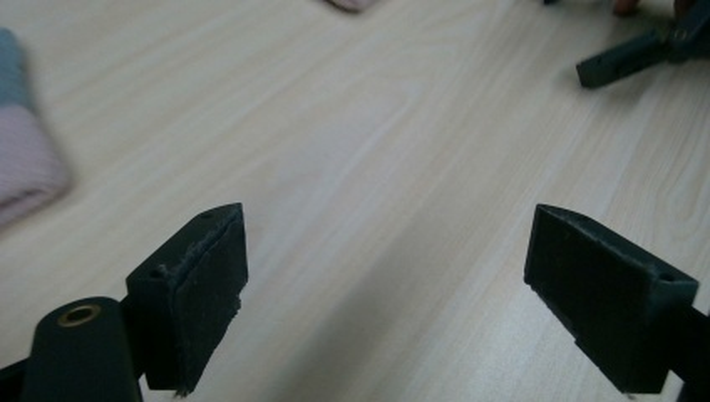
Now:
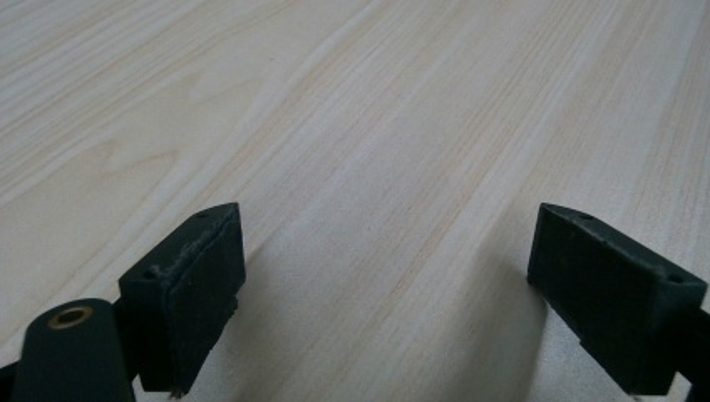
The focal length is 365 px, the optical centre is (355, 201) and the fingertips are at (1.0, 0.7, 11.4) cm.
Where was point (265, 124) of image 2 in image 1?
[324, 210]
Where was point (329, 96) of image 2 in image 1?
[369, 190]
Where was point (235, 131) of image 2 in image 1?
[302, 215]
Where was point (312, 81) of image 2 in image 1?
[357, 176]
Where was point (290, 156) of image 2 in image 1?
[342, 238]
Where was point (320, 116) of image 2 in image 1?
[363, 207]
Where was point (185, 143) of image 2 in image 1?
[267, 221]
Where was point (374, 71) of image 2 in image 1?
[402, 171]
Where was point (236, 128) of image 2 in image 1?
[303, 212]
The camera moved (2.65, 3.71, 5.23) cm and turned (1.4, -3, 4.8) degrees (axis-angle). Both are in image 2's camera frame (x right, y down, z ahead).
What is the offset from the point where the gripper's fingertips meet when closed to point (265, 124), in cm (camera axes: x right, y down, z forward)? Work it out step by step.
Same point in image 1: (324, 210)
Lens distortion: small
Without the rotation = (324, 210) rotated by (-1.4, 3, -4.8) degrees = (344, 221)
Shift in y = 221 - 124 = 97 px
Pixels from centre = 221 - 201 = 20 px
Depth = (focal length × move down - pixels from centre × move ahead) / shift = (365 × 3.71 - 20 × 5.23) / 97 = (1354.15 - 104.6) / 97 = 1249.55 / 97 = 12.9 cm
Right of the camera = (x - centre x) × depth / focal length = (265 - 355) × 12.9 / 365 = -3.2 cm
Down from the camera = (y - centre y) × depth / focal length = (124 - 201) × 12.9 / 365 = -2.7 cm
From the fingertips = (right, down, depth) - fingertips = (-3.2, -2.7, 12.9) - (1.0, 0.7, 11.4) = (-4.2, -3.4, 1.5) cm
Would closing now pinch that exact spot? no
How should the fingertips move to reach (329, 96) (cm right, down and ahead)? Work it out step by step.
Same point in image 1: (369, 190)
Lens distortion: small
Without the rotation = (369, 190) rotated by (-1.4, 3, -4.8) degrees = (388, 197)
Shift in y = 197 - 96 = 101 px
Pixels from centre = 197 - 201 = -4 px
Depth = (focal length × move down - pixels from centre × move ahead) / shift = (365 × 3.71 - (-4) × 5.23) / 101 = (1354.15 - (-20.92)) / 101 = 1375.07 / 101 = 13.6 cm
Right of the camera = (x - centre x) × depth / focal length = (329 - 355) × 13.6 / 365 = -1.0 cm
Down from the camera = (y - centre y) × depth / focal length = (96 - 201) × 13.6 / 365 = -3.9 cm
From the fingertips = (right, down, depth) - fingertips = (-1.0, -3.9, 13.6) - (1.0, 0.7, 11.4) = (-2.0, -4.6, 2.2) cm
Would closing now pinch that exact spot? no
